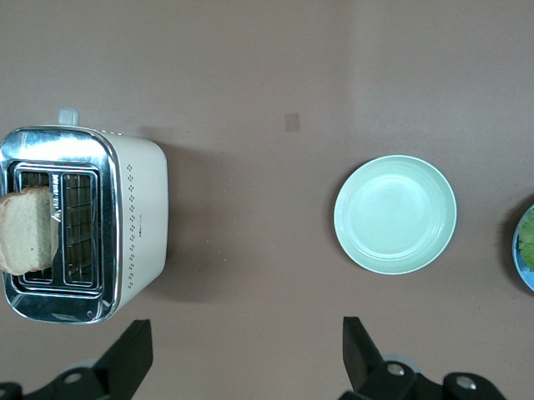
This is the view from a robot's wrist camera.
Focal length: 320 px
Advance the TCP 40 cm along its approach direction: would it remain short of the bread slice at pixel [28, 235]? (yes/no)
no
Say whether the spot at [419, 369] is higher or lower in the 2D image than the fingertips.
lower
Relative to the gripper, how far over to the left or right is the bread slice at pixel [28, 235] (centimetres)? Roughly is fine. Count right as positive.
-28
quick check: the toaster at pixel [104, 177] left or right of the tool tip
left
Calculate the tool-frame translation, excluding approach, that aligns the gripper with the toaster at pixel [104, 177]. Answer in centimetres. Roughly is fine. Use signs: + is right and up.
[-19, 7]
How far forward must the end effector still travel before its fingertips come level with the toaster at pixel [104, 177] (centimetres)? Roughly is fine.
22
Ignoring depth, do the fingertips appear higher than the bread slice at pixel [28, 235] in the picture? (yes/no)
no
